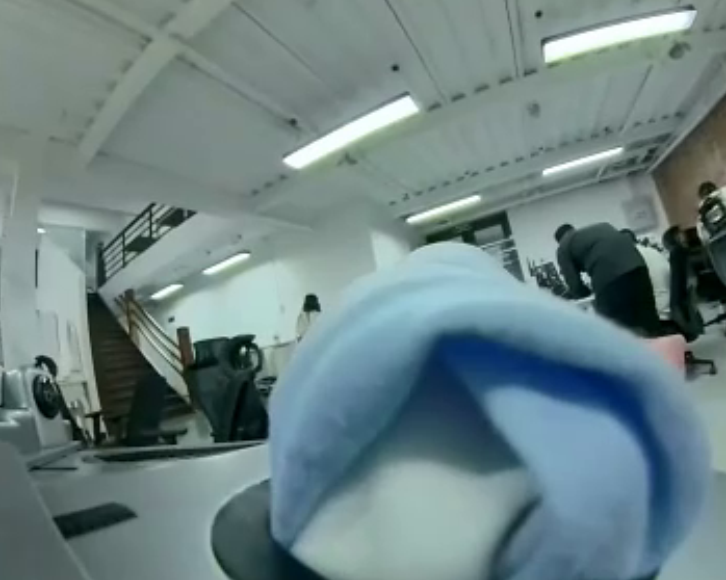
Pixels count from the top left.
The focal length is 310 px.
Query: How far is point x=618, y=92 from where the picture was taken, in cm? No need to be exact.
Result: 244 cm
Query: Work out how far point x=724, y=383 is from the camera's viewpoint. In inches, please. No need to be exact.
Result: 46 in
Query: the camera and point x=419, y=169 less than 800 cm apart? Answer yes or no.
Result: yes
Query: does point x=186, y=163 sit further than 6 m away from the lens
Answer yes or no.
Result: no
